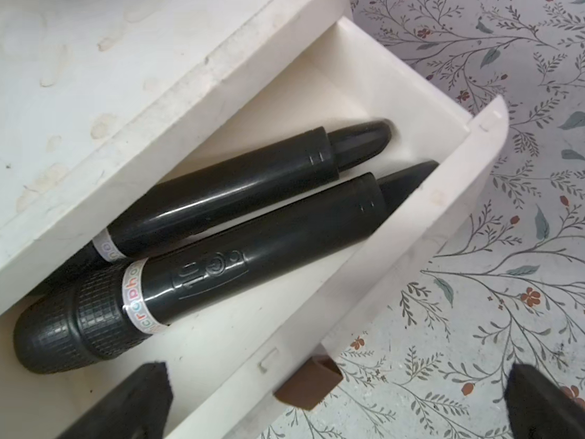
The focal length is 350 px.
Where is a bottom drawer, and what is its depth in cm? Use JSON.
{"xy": [234, 348], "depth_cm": 19.6}
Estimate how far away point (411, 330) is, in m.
0.328
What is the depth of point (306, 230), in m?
0.186
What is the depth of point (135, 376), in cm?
8.5
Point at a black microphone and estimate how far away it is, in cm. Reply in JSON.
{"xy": [122, 302], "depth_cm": 17.6}
